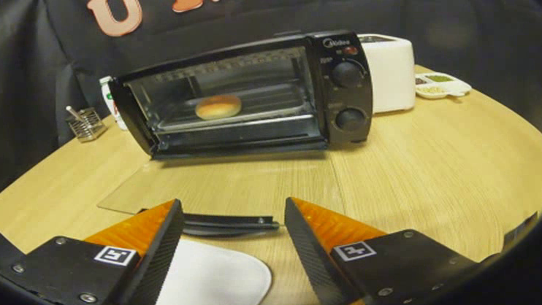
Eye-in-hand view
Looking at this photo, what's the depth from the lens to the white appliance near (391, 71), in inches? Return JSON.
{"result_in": 12.5}
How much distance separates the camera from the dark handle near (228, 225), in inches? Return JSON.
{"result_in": 7.7}
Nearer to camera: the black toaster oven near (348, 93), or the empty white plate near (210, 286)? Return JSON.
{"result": "empty white plate"}
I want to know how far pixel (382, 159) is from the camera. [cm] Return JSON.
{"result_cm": 27.5}
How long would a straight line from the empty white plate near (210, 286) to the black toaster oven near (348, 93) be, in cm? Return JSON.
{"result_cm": 26.0}
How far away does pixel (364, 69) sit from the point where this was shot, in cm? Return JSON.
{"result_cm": 23.5}
